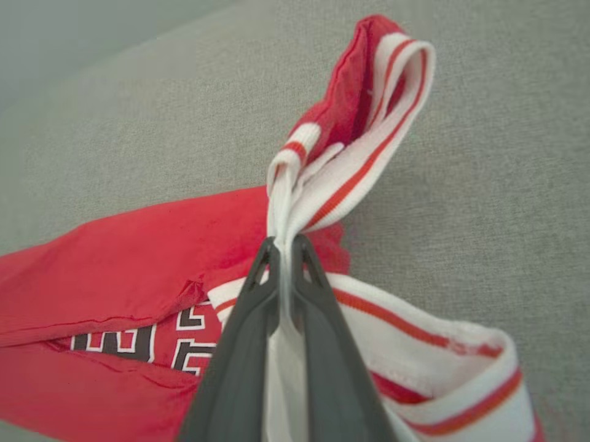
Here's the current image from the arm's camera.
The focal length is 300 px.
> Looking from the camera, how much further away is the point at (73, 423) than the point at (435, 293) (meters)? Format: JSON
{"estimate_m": 0.030}
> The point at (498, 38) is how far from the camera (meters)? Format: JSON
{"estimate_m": 0.208}
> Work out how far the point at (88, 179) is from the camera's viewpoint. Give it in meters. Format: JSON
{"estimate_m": 0.281}
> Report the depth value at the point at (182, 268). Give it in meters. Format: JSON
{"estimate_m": 0.200}
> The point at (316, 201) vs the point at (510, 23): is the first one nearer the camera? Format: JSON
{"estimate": true}
